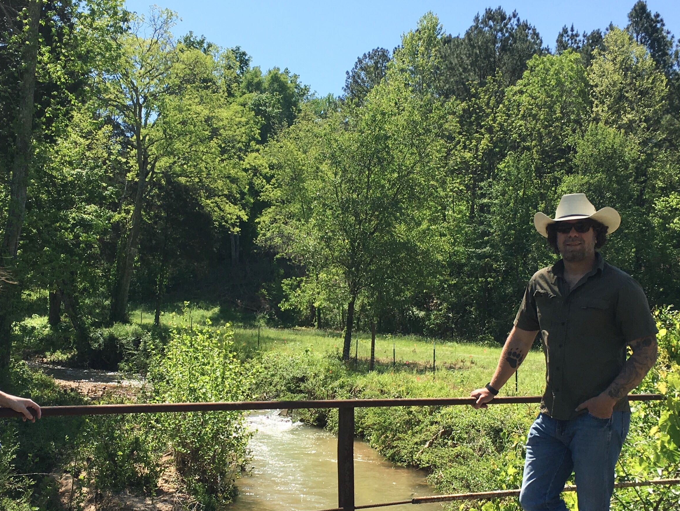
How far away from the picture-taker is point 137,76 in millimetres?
36177

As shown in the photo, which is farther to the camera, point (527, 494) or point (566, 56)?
point (566, 56)

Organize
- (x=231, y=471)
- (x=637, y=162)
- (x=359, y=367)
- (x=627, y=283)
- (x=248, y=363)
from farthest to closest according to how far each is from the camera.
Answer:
(x=637, y=162) > (x=359, y=367) > (x=248, y=363) > (x=231, y=471) > (x=627, y=283)

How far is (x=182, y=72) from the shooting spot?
37130mm

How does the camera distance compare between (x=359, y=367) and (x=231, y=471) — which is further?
(x=359, y=367)

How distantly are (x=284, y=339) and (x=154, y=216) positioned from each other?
1296 cm

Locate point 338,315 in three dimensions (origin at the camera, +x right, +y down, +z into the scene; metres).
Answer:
(-0.07, 2.78, 34.53)

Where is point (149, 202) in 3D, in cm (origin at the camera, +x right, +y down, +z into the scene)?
(-1095, -299, 4332)

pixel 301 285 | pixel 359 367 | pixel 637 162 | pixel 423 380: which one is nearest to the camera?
pixel 423 380

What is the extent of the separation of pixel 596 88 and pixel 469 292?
50.3 feet

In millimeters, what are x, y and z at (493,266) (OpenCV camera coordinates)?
(8696, 688, 43707)

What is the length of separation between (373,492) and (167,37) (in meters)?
28.8

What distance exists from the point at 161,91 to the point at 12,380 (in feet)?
72.9

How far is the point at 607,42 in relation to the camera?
4939cm

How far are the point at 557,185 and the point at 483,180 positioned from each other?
539 centimetres

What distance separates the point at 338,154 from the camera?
1112 inches

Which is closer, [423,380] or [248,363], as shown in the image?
[248,363]

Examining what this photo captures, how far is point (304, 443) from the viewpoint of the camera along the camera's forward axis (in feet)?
59.0

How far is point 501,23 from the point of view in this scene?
5669 cm

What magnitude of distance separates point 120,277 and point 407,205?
15.9m

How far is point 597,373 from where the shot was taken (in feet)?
11.3

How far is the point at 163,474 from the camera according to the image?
40.6 ft

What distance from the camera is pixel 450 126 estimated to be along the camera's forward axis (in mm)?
36862
